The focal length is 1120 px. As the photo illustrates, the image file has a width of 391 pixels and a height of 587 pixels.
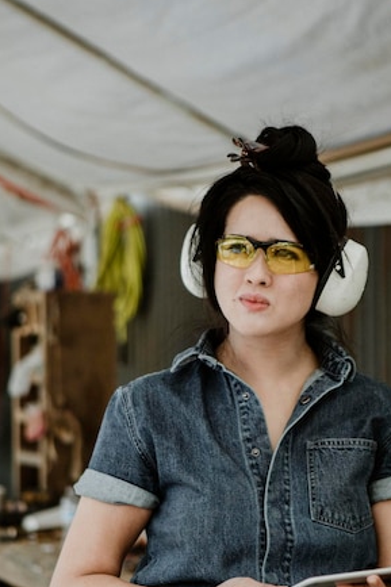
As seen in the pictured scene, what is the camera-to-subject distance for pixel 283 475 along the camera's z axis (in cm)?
175

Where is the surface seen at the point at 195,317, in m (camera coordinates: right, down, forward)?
(0.00, 0.05, 2.20)

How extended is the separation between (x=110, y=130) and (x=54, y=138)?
1.79 feet

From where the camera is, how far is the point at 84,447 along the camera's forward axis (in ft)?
17.4

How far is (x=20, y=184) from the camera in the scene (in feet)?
20.0

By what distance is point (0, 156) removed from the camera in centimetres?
600

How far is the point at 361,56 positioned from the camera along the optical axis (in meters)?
3.19

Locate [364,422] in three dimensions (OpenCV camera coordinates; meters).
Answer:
(0.28, 0.21, 1.82)

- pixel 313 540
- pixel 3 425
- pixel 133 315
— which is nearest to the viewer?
pixel 313 540

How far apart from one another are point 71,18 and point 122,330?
9.41 ft

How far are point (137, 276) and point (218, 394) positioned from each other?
421 cm

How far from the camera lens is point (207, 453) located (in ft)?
5.73

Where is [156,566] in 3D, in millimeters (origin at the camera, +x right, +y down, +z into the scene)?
(-61, 425, 1739)

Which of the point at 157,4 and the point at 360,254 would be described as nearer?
the point at 360,254

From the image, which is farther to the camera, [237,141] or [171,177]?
[171,177]

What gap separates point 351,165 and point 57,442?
2226 millimetres

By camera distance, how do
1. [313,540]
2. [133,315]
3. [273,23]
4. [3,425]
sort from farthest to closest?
[3,425] → [133,315] → [273,23] → [313,540]

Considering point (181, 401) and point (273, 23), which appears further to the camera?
point (273, 23)

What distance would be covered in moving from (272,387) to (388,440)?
0.22 metres

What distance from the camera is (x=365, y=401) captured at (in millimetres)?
1851

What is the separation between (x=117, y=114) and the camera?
4449mm

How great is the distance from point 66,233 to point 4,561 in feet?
9.73

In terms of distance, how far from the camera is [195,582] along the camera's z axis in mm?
1703
